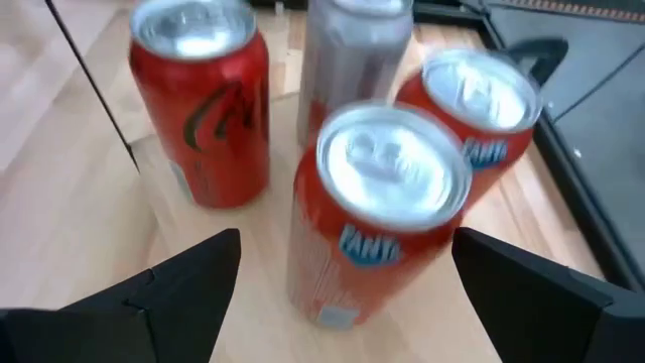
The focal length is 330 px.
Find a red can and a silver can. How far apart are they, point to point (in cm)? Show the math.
Red can: pixel (207, 105), depth ≈ 14.9 cm
Silver can: pixel (355, 54), depth ≈ 18.4 cm
Difference across the image ≈ 8.0 cm
Depth difference = 18.4 − 14.9 = 3.5 cm
Straight-line distance = √(difference across the image² + depth difference²) = √(8.0² + 3.5²) = 8.7 cm
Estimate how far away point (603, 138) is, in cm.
153.4
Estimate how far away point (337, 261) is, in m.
0.117
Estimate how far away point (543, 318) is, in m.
0.069
